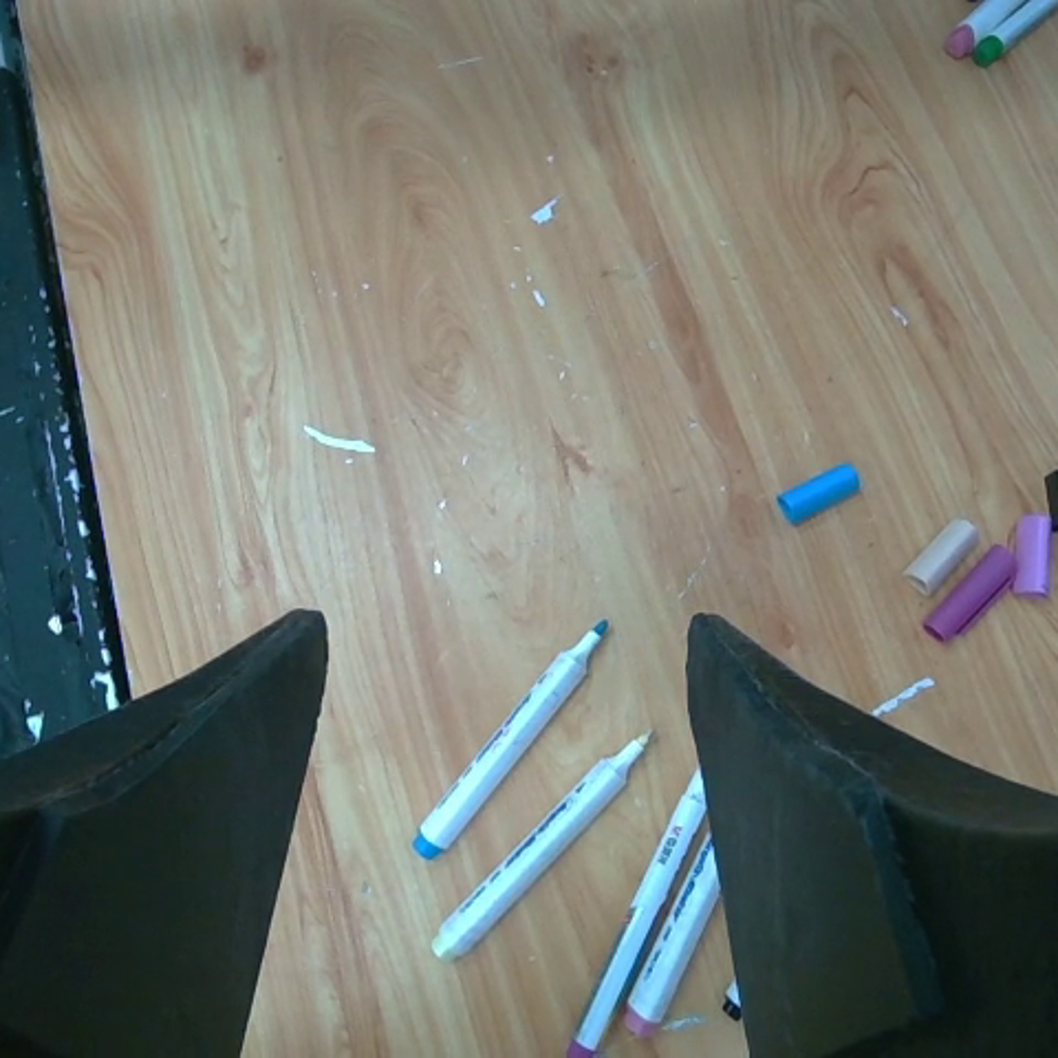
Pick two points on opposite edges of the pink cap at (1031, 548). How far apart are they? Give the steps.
True span ≈ 3.2 cm
Opposite edges: (1031, 514), (1031, 596)
Span in the image = 596 - 514 = 82 px
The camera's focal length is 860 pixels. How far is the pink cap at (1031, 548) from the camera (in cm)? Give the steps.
Depth = focal length × true span / span in the image = 860 × 3.2 / 82 = 33.6 cm
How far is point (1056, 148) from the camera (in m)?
0.367
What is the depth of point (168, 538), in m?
0.366
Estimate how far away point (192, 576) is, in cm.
36.1
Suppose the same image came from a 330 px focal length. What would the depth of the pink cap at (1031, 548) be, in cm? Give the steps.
Depth = focal length × true span / span in the image = 330 × 3.2 / 82 = 12.9 cm
